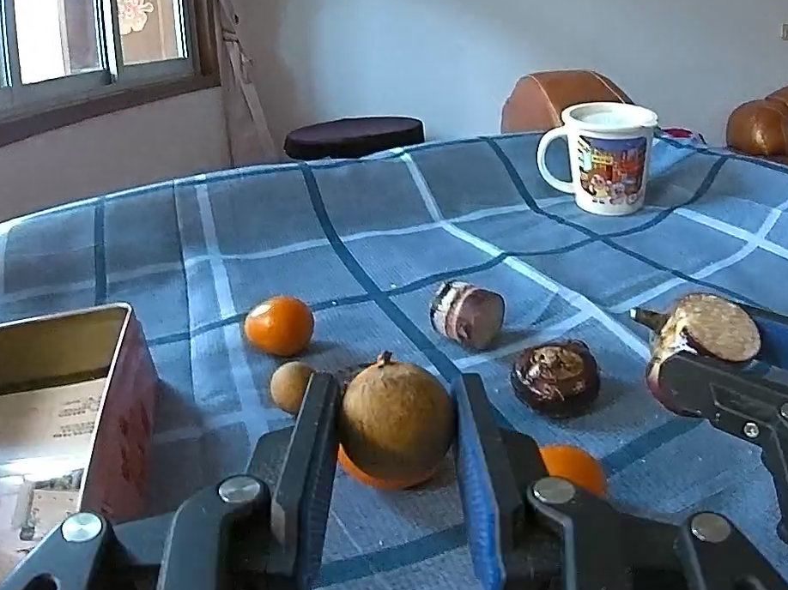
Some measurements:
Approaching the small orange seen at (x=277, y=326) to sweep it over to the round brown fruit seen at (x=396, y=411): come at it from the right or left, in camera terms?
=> left
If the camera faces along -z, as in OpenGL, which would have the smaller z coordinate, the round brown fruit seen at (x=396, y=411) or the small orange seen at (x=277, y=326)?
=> the small orange
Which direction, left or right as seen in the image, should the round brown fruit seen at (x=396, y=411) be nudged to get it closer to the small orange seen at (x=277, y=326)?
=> left
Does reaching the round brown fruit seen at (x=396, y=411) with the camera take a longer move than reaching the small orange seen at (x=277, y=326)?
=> no
